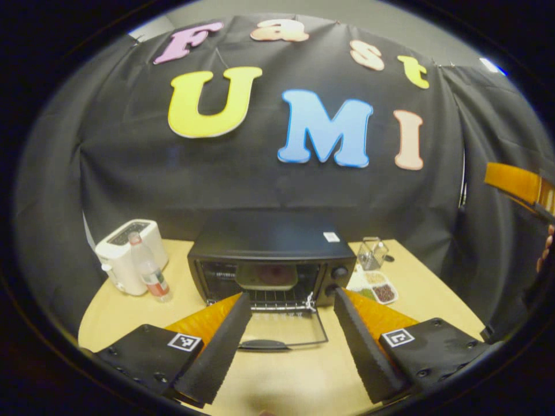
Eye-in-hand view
is point (247, 260) further away than 0.7 m from cam
Yes or no? -> No
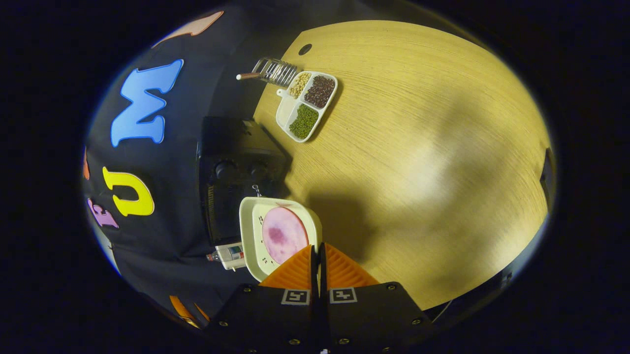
is point (254, 194) further away than 0.7 m from cam
Yes or no? -> No
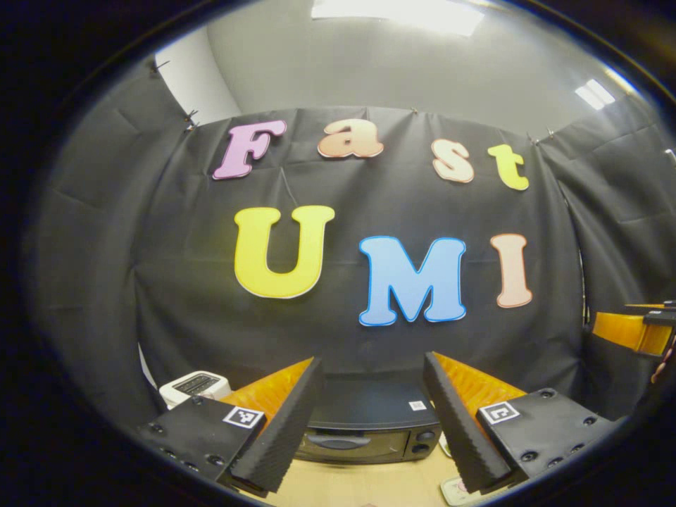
is point (463, 291) further away than 0.3 m from cam
Yes or no? -> Yes
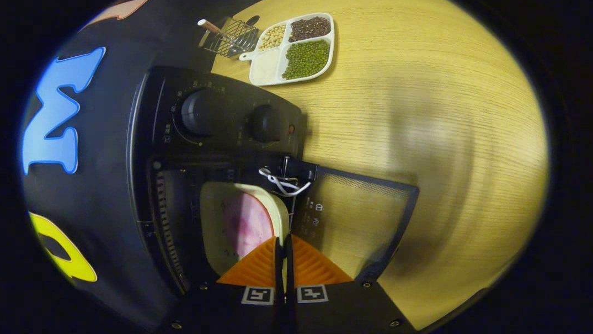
is the black electric oven at (236, 92) further away than 0.3 m from cam
Yes or no? -> No
